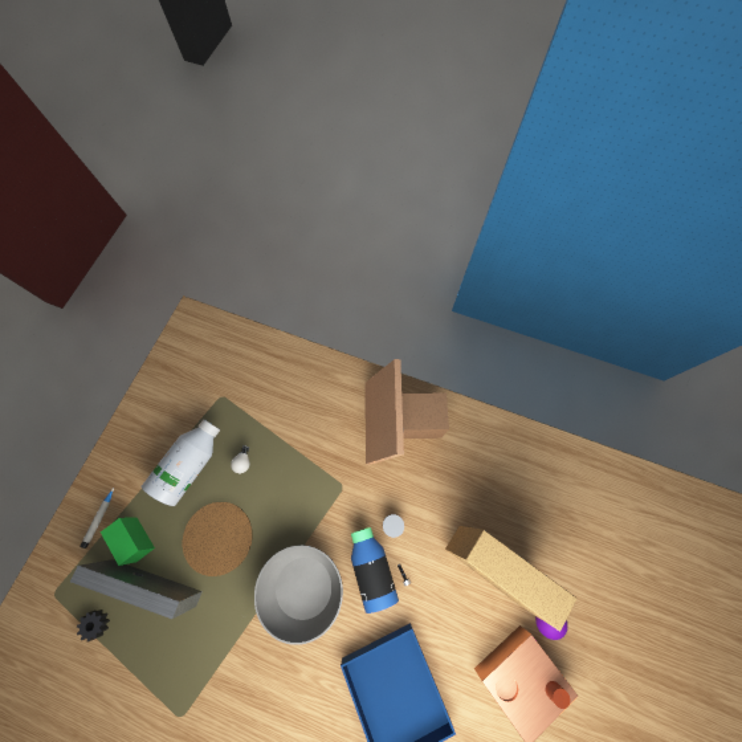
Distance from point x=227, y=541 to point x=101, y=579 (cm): 15.5 cm
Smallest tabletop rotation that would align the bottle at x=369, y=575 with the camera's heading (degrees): 15°
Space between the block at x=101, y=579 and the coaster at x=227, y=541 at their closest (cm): 2.1 cm
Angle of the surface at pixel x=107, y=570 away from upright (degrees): 2°
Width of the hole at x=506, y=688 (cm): 2.8 cm
